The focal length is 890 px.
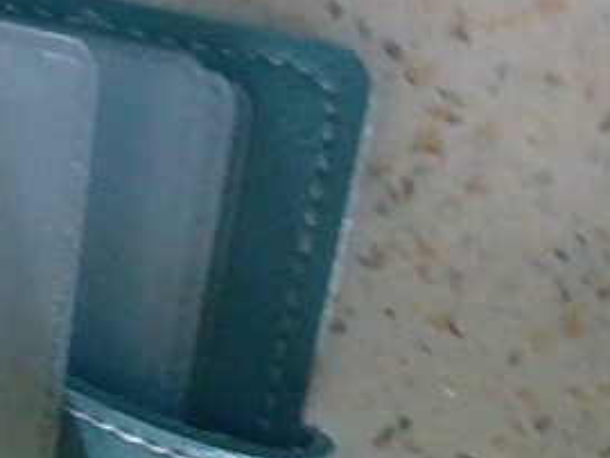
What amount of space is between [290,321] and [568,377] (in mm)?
32

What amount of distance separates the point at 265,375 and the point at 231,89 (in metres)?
0.031

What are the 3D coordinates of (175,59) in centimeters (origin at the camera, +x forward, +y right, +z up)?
(8.9, -1.3, 1.7)

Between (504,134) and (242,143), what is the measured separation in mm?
28

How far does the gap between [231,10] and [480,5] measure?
25 mm

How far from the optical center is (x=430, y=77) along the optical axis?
0.092 metres

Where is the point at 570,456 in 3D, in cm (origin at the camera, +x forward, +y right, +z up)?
(10.1, 3.1, -2.7)

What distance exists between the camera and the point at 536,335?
0.321ft

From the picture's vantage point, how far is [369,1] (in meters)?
0.090

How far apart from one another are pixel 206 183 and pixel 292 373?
0.074ft

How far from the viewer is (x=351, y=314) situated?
0.321 feet

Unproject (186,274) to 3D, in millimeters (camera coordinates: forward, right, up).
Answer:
(95, -12, -5)

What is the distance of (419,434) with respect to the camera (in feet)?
0.330

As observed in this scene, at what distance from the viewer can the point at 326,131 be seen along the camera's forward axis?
0.092m

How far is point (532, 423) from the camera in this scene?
3.95 inches

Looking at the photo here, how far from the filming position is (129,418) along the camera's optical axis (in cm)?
9.3

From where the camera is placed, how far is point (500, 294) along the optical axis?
97 mm
